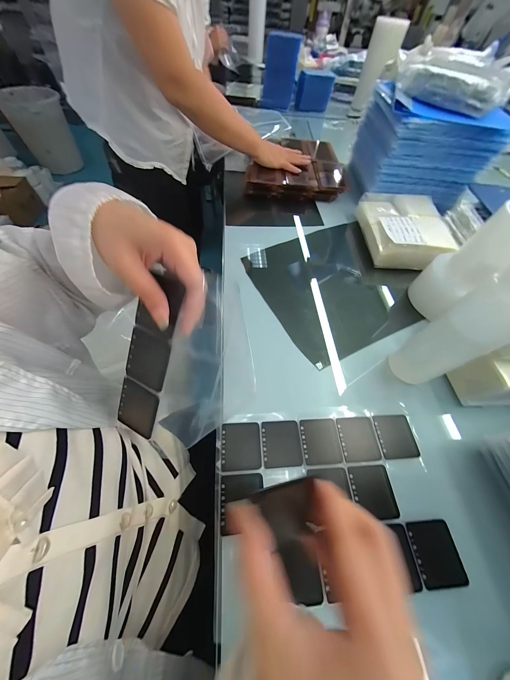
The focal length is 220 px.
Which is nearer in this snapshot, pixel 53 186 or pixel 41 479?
pixel 41 479

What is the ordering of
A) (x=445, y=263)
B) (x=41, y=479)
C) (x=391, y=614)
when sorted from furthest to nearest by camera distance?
(x=445, y=263), (x=41, y=479), (x=391, y=614)

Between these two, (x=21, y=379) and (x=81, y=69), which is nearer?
(x=21, y=379)

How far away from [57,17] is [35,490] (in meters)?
0.899

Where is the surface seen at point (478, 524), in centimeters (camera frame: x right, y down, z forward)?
(30.3, 25.0, 29.9)

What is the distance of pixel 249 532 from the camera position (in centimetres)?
13.4

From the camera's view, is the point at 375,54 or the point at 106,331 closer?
the point at 106,331

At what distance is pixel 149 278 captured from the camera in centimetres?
19.3

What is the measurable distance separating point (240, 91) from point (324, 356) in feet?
5.235

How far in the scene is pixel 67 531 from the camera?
0.190 meters

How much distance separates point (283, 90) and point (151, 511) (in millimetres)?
1398

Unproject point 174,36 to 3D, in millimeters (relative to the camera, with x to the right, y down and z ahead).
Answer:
(-148, -560, 406)

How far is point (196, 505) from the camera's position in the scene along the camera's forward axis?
325 millimetres

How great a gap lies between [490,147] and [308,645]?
0.810 m

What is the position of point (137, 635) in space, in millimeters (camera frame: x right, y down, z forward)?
(-122, 307, 229)

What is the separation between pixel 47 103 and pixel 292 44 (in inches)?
71.57

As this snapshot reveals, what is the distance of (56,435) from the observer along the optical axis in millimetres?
205

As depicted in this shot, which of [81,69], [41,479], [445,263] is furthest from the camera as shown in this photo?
[81,69]

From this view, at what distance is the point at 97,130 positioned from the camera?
23.26 inches

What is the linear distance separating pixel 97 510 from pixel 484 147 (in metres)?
0.893

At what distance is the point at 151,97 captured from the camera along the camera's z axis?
539mm

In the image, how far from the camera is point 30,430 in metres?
0.185

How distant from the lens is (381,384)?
44.2cm
